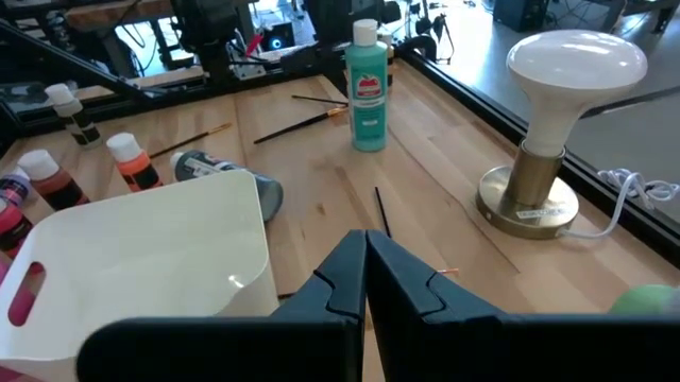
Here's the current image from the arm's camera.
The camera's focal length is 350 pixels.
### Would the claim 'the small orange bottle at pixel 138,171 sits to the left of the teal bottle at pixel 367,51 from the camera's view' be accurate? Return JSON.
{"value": "yes"}

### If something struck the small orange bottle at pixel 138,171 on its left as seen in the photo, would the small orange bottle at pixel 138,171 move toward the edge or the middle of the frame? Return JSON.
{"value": "the middle"}

